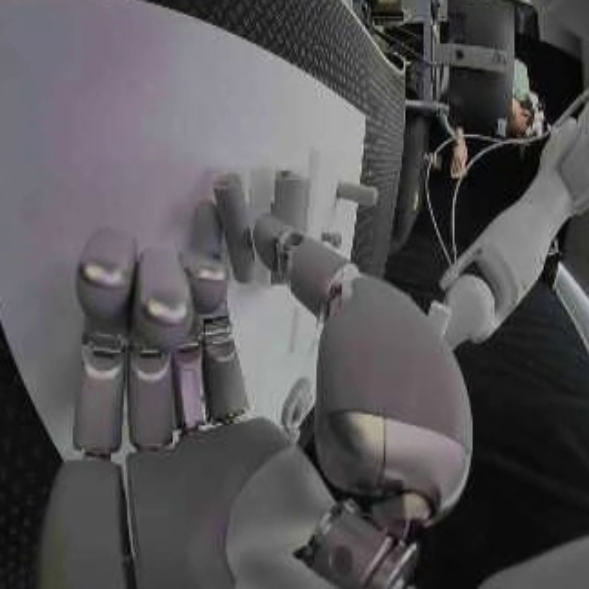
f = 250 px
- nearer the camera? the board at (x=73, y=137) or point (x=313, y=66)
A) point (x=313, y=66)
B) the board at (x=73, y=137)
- B) the board at (x=73, y=137)
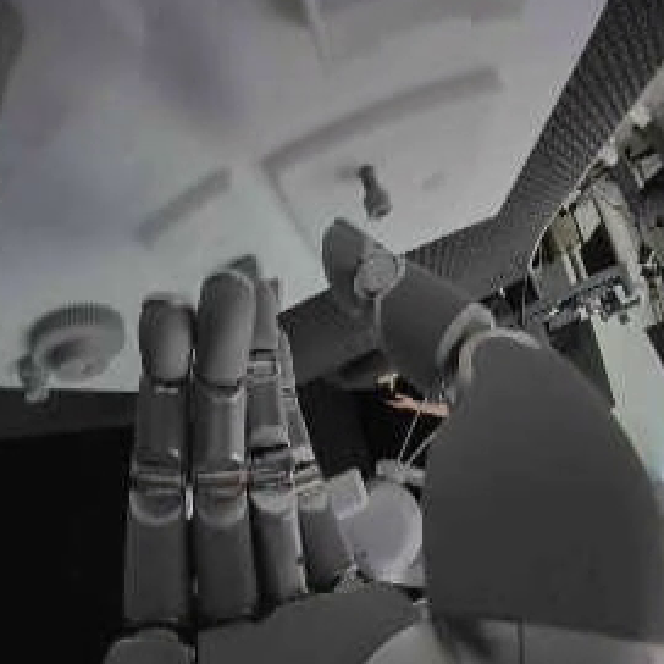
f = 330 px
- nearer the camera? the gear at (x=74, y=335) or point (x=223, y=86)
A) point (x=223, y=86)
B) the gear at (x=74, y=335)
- A) point (x=223, y=86)
